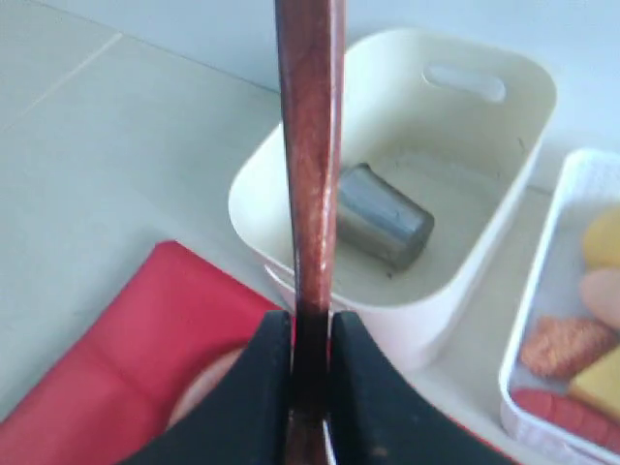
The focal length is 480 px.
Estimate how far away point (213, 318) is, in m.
0.451
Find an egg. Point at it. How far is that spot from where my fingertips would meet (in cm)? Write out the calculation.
Where the fingertips would meet: pixel (313, 347), depth ≈ 12.0 cm
Egg: pixel (599, 286), depth ≈ 36.1 cm
Forward = object depth - fingertip depth = 36.1 - 12.0 = 24.1 cm
Right of the fingertips ≈ 21.6 cm
Down from the fingertips ≈ 2.1 cm
Straight-line distance = √(forward² + right² + down²) = √(24.1² + 21.6² + 2.1²) = 32.4 cm
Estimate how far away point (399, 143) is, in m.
0.520
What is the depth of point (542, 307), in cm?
39.8
